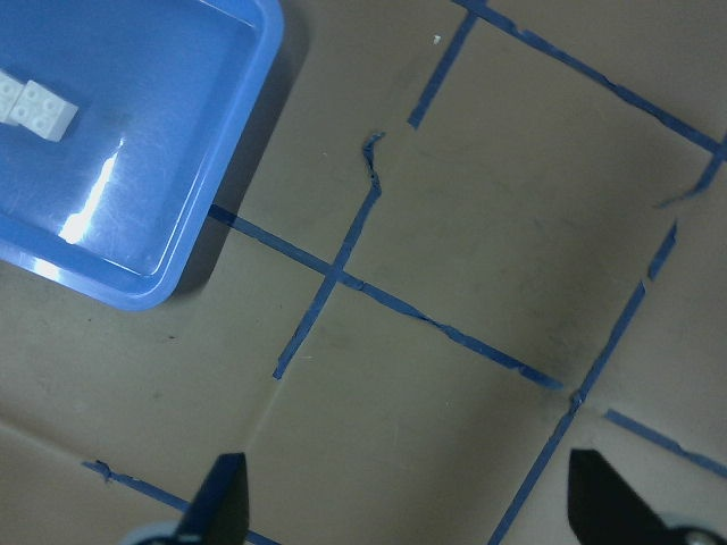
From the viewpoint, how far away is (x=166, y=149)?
1.367 ft

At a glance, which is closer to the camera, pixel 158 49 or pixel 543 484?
pixel 158 49

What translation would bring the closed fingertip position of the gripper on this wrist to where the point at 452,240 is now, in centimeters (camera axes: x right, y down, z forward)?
(5.7, -8.4, 27.5)

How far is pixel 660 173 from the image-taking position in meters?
0.434

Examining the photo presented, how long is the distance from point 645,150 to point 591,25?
110 millimetres

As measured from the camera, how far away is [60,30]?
40.4cm

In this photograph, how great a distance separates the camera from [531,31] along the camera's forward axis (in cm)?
41.7

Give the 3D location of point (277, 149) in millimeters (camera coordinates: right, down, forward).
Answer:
(-74, -96, 421)

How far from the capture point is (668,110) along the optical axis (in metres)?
0.429

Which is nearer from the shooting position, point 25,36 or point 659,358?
point 25,36

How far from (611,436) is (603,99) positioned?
0.288 metres

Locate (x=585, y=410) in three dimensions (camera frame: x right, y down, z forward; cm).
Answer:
(18.7, 12.3, 45.6)

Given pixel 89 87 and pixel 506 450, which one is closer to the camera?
pixel 89 87

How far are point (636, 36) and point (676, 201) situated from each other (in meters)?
0.138

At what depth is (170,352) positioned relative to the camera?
0.437 metres

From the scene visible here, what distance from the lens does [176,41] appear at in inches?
16.05

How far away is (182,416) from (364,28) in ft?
1.150

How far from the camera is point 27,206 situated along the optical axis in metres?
0.418

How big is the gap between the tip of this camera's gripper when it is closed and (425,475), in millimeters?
323

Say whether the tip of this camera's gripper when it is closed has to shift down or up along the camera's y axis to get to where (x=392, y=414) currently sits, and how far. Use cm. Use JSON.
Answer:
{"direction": "down", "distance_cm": 6.5}

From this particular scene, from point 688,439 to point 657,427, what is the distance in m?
0.032

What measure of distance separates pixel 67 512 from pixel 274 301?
0.258 m

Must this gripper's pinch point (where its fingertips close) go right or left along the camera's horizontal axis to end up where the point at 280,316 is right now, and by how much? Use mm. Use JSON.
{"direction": "left", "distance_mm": 86}

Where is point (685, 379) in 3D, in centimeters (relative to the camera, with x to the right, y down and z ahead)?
(27.5, 9.7, 45.6)

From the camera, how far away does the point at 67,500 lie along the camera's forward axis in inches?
17.64
